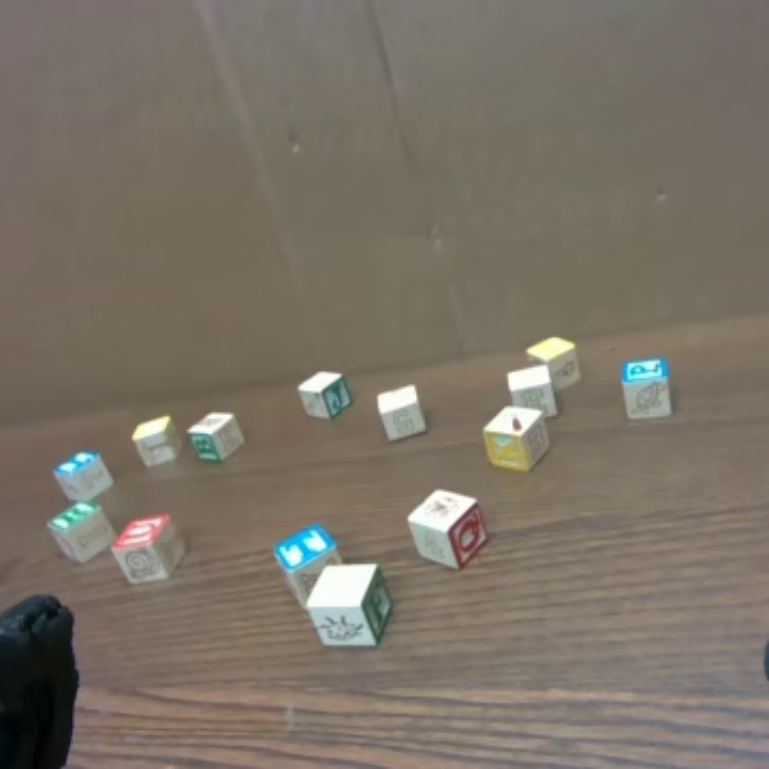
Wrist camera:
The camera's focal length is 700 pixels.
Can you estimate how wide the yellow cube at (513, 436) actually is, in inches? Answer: 1.7 inches
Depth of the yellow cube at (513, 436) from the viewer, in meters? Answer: 0.449 meters
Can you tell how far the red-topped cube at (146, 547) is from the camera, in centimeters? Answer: 44.4 centimeters
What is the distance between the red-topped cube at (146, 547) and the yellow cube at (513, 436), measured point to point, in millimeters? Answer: 247 millimeters
